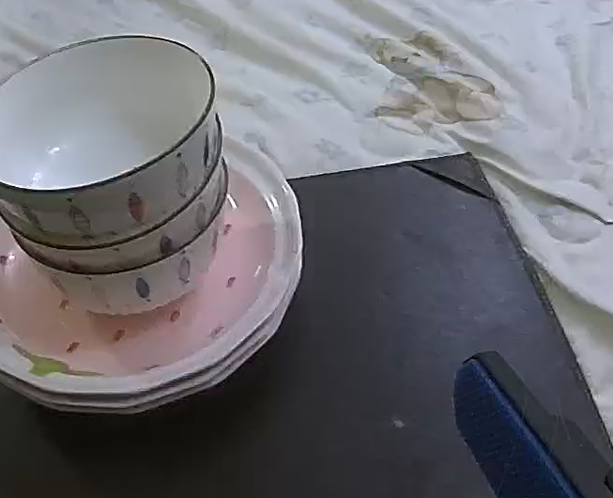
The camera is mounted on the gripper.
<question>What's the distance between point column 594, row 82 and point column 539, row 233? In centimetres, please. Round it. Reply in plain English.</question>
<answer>Somewhere around 19 centimeters.</answer>
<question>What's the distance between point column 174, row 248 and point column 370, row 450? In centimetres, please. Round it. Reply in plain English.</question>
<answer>Somewhere around 13 centimeters.</answer>
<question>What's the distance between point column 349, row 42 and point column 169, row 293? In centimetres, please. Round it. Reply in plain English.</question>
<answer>Somewhere around 34 centimeters.</answer>
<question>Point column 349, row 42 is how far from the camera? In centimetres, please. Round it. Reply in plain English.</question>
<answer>Close to 51 centimeters.</answer>
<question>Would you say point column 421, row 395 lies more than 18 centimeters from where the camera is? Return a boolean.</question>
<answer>true</answer>
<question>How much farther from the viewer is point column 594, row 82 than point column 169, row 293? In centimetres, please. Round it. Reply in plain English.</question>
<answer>About 17 centimeters.</answer>
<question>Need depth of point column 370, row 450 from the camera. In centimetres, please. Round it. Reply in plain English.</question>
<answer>Somewhere near 27 centimeters.</answer>
